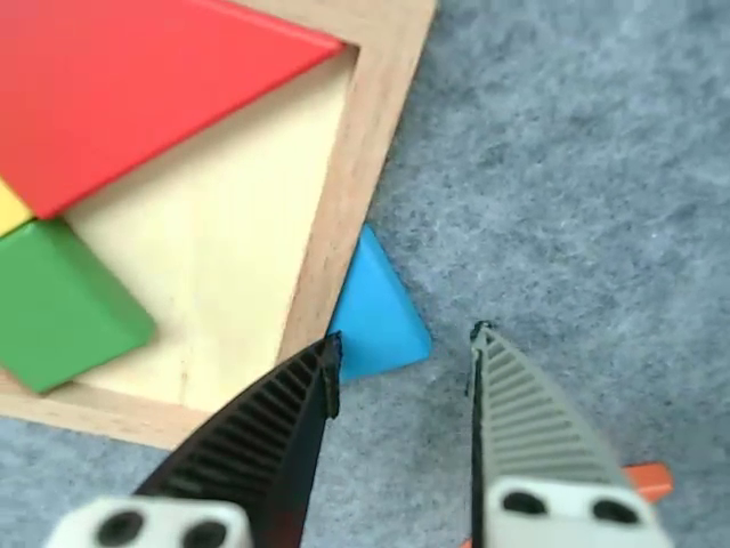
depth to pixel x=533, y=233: 111 mm
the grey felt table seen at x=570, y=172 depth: 104 mm
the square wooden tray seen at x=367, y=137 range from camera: 93 mm
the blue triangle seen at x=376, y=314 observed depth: 118 mm
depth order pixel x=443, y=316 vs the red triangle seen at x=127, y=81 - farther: Pixel x=443, y=316
